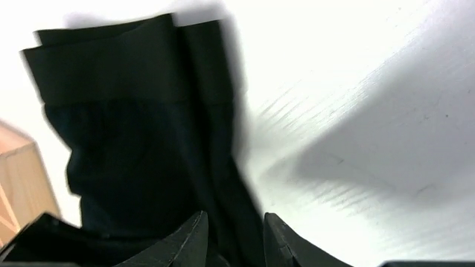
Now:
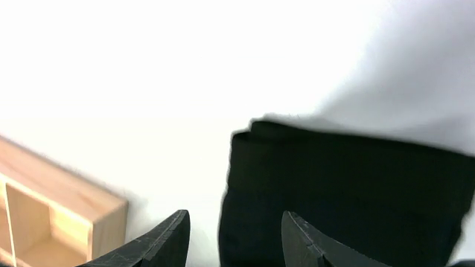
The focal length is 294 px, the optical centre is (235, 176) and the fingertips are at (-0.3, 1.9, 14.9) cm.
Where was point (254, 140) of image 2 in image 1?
[48, 49]
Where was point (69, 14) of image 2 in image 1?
out of view
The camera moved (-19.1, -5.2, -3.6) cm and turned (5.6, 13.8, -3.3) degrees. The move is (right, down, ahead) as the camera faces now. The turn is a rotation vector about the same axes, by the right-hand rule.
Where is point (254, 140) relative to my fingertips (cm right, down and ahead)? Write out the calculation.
In image 1: (48, 49)
Lens distortion: small
Corrected for the turn = (48, 49) rotated by (-5.6, -13.8, 3.3) degrees = (-51, 45)
Disparity in x = -51 − 254 = -305 px
Pixels from centre = -51 − 235 = -286 px
Depth = (focal length × move right − pixels from centre × move ahead) ÷ disparity = (294 × (-19.1) − (-286) × (-3.6)) ÷ (-305) = (-5615.4 − 1029.6) ÷ (-305) = -6645 ÷ (-305) = 21.8 cm
Right of the camera = (x − centre x) × depth ÷ focal length = (254 − 235) × 21.8 ÷ 294 = 1.4 cm
Down from the camera = (y − centre y) × depth ÷ focal length = (140 − 176) × 21.8 ÷ 294 = -2.7 cm
Offset = (right, down, depth) − fingertips = (1.4, -2.7, 21.8) − (-0.3, 1.9, 14.9) = (1.7, -4.6, 6.9) cm
Between the fingers? no
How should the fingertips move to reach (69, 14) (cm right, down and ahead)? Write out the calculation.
In image 1: out of view, so can't triangulate
Depth by eye ≈ 25.0 cm
Right of the camera ≈ -14.4 cm
Down from the camera ≈ -14.0 cm
Offset = (right, down, depth) − fingertips = (-14.4, -14.0, 25.0) − (-0.3, 1.9, 14.9) = (-14.1, -15.9, 10.1) cm
Between the fingers? no
